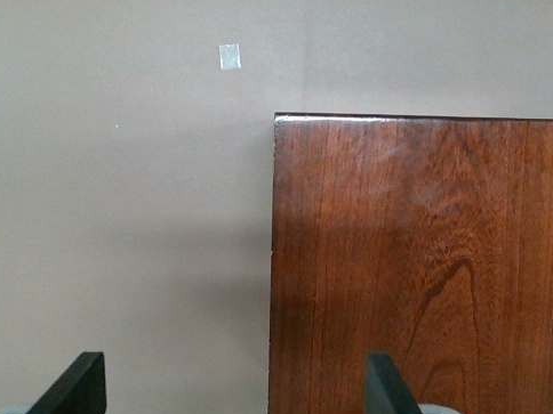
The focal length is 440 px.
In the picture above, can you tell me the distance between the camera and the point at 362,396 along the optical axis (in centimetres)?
38.3

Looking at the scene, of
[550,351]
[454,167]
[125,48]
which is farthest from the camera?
[125,48]

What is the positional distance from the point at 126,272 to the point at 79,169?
14.6 centimetres

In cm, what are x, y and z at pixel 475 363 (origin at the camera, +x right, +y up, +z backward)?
(16.8, -13.2, -37.9)

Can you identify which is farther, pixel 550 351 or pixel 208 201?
pixel 208 201

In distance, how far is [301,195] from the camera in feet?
1.159

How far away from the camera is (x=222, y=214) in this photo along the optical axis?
56.5 cm

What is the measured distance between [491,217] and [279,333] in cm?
19.6

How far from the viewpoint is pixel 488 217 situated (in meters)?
0.357

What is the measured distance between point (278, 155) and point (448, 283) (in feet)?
0.571

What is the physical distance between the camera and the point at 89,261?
57.5cm

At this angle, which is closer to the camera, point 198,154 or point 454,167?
point 454,167

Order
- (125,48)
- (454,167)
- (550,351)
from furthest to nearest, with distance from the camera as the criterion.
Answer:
(125,48), (550,351), (454,167)

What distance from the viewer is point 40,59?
53.1 centimetres

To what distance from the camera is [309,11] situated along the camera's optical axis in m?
0.524

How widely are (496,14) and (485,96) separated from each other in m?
0.096

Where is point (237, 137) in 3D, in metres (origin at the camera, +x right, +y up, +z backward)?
(-0.049, 0.087, -0.549)

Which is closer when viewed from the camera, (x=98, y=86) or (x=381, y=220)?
(x=381, y=220)

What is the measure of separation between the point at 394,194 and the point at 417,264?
0.061 metres

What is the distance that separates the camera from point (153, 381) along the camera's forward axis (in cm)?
60.4

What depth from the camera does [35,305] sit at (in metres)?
0.585

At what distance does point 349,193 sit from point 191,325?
338 mm

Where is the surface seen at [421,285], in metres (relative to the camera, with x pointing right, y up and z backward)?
(0.118, -0.064, -0.366)
